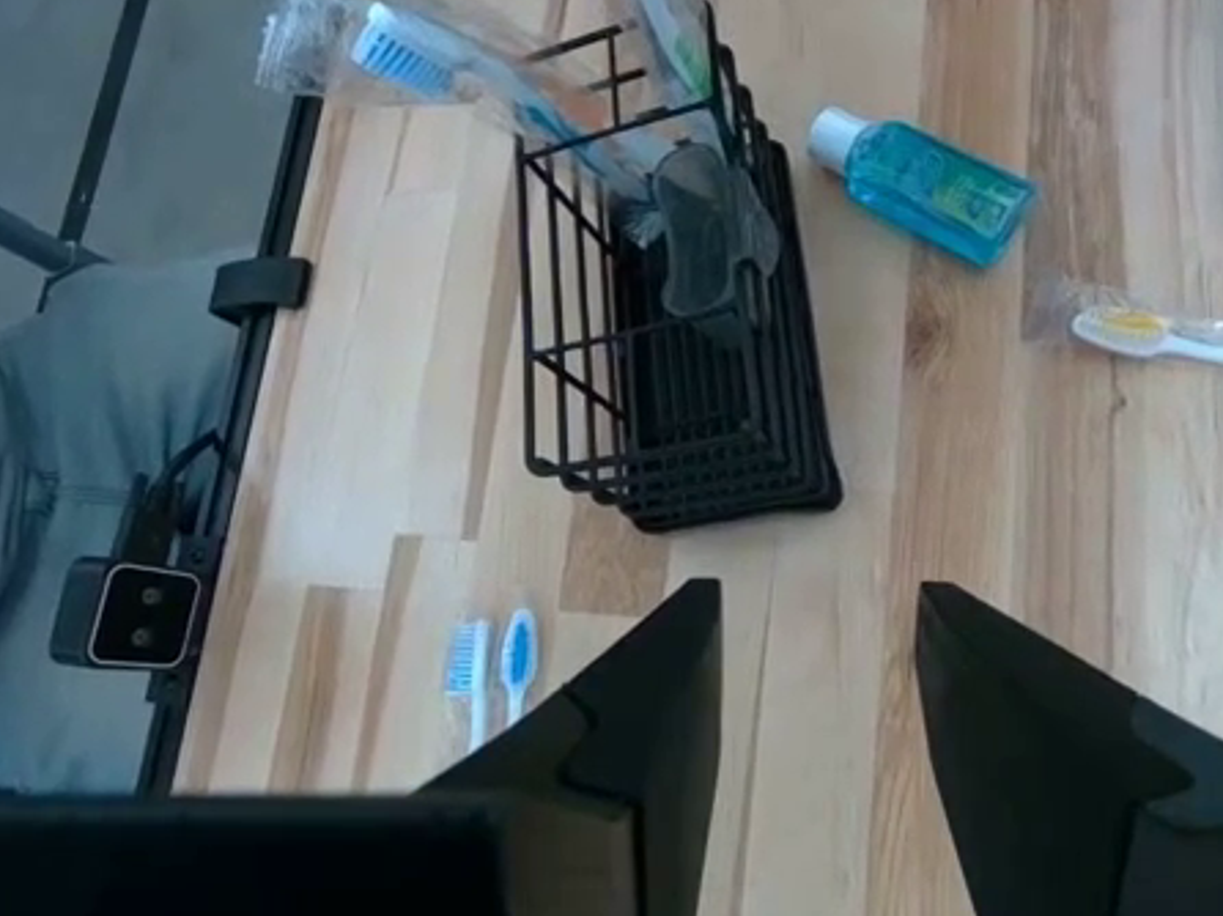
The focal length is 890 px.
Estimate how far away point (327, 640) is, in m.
0.395
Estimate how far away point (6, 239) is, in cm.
78.0
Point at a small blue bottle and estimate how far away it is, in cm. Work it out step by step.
Location: (933, 187)
Endpoints: (813, 129), (1014, 229)
Size in pixels = sqrt((1014 - 813)^2 + (229 - 129)^2) = 225 px
Physical size: about 9.1 cm
Depth = focal length * physical size / size in pixels = 890 * 9.1 / 225 = 36.0 cm
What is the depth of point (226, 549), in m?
0.424
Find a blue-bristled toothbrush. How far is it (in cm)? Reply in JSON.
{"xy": [519, 670], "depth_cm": 35.2}
